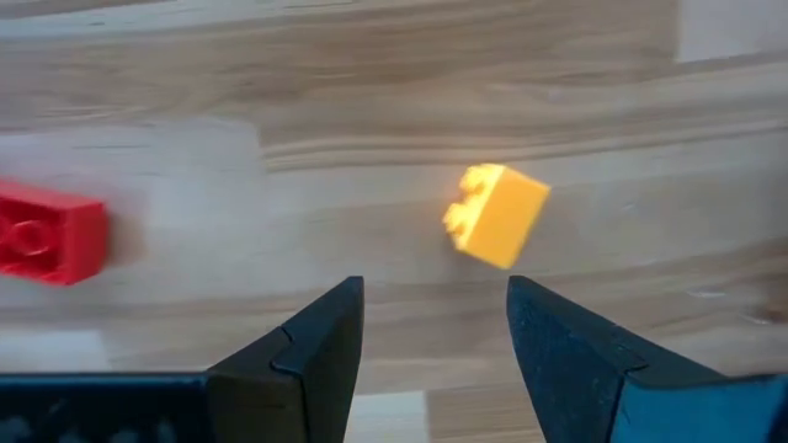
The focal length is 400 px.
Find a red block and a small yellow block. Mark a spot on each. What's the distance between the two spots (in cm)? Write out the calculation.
Red block: pixel (51, 240), depth ~ 15.2 cm
Small yellow block: pixel (495, 215), depth ~ 13.8 cm
Gap in the image plane ~ 16.8 cm
Depth gap = 15.2 - 13.8 = 1.4 cm
Distance = sqrt(gap in the image plane**2 + depth gap**2) = sqrt(16.8**2 + 1.4**2) = 16.9 cm
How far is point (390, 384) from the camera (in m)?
0.185
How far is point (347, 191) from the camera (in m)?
0.169
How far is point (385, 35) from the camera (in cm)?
15.7
